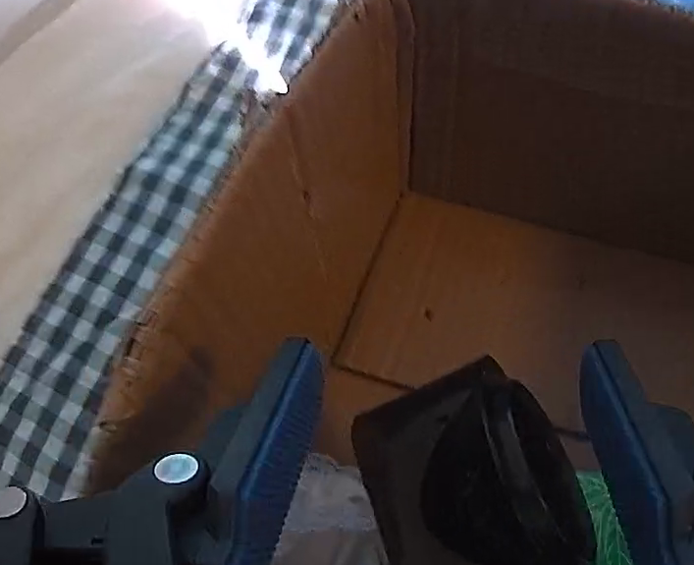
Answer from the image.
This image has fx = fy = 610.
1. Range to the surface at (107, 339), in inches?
11.1 in
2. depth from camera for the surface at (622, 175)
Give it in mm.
237 mm
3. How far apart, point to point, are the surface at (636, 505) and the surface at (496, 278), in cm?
21.1 cm
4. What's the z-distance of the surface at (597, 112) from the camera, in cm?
21.4 cm
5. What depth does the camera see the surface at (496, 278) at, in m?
0.284 m
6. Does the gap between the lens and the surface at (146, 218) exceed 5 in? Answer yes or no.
yes
